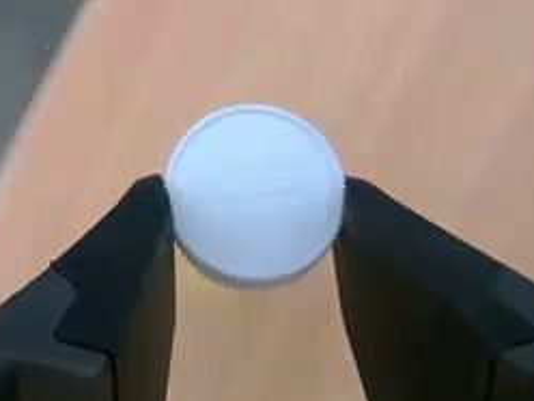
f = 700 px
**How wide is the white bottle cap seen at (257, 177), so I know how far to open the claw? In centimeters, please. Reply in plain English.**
To fit around the white bottle cap seen at (257, 177), the fingers should spread 2.4 centimetres.

